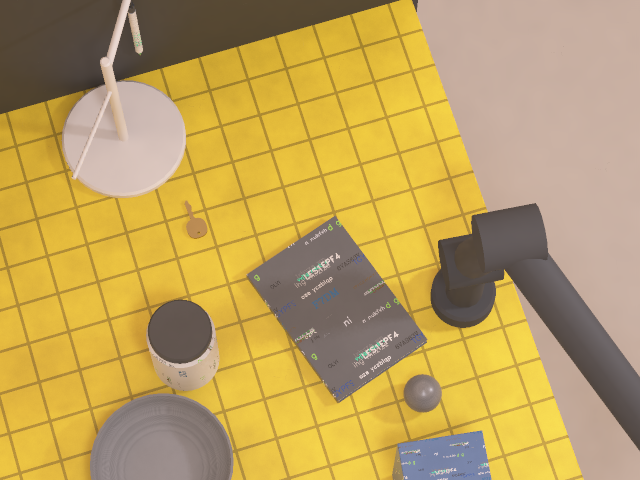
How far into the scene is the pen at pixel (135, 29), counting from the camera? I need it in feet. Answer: about 8.1 ft
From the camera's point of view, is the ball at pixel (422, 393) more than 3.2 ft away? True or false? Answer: true
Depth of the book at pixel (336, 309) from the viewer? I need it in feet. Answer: about 8.2 ft
